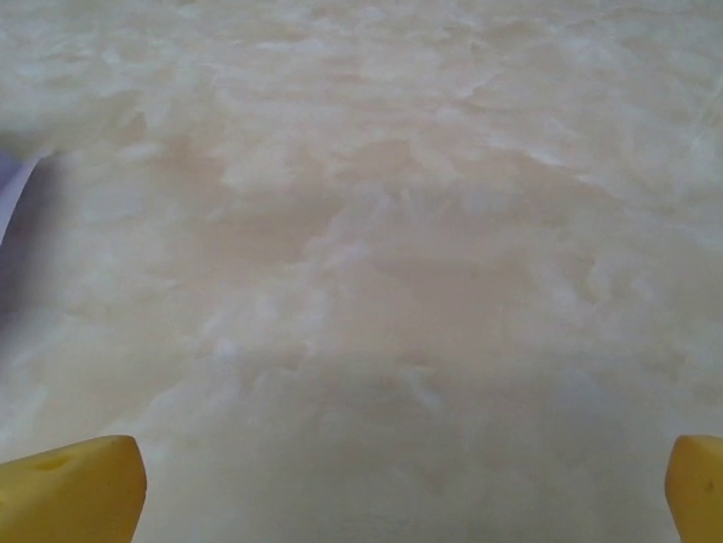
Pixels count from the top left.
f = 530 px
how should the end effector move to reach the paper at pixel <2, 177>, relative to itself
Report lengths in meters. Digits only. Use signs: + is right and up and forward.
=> -0.165, 0.011, 0.141
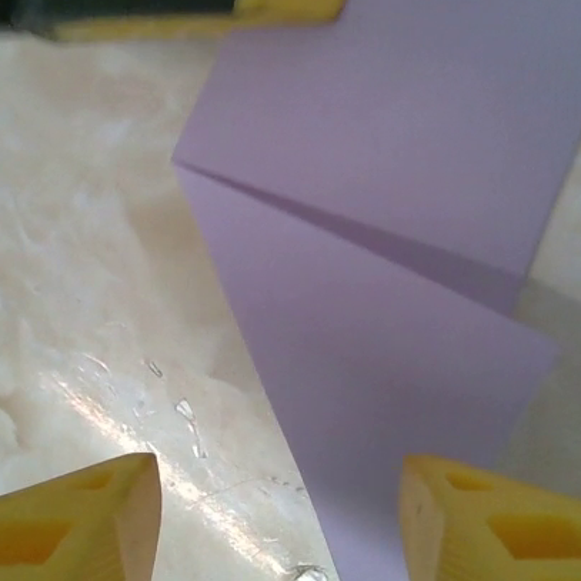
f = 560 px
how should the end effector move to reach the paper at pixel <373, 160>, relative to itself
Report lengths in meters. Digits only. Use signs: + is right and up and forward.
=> 0.029, 0.028, 0.099
